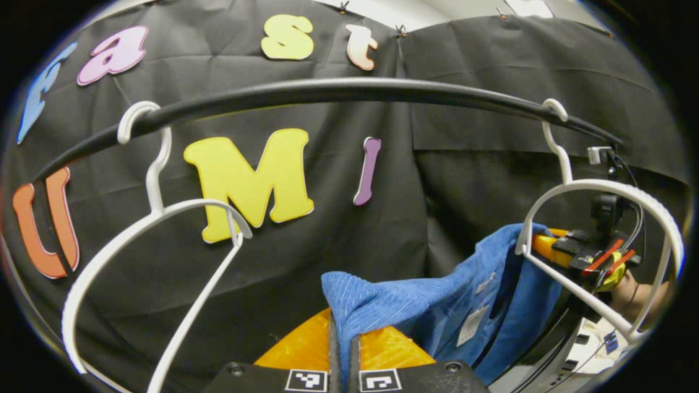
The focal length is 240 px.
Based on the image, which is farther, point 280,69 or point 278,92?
point 280,69

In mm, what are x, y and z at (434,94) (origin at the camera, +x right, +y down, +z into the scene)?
(49, -67, 114)

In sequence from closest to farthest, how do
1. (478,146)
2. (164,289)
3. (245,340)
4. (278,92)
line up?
(278,92) < (164,289) < (245,340) < (478,146)

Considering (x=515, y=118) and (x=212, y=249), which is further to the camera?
(x=515, y=118)

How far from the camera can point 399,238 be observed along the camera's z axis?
3.032 ft

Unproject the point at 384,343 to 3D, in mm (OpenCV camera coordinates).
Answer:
(17, 76, 84)

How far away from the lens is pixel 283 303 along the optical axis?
590mm

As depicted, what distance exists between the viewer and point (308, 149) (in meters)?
0.616

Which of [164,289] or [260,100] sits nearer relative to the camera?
[260,100]

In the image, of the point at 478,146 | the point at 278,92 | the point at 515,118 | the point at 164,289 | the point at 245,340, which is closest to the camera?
the point at 278,92

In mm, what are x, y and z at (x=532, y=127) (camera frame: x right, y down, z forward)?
(597, -266, 538)

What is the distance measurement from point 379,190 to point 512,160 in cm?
50.7

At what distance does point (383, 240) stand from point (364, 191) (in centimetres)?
24.6

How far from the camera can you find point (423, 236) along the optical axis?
1.029 m

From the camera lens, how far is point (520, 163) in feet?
2.037

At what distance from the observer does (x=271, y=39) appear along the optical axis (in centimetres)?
46.5

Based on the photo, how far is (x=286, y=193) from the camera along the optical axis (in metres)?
0.588

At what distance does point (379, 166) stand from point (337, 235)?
31.1cm

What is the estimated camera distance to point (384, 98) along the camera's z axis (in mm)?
116

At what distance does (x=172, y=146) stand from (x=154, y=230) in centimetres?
21.5

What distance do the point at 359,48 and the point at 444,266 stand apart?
3.550ft

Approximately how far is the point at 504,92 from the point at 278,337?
1185 millimetres

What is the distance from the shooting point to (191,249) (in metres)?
0.429
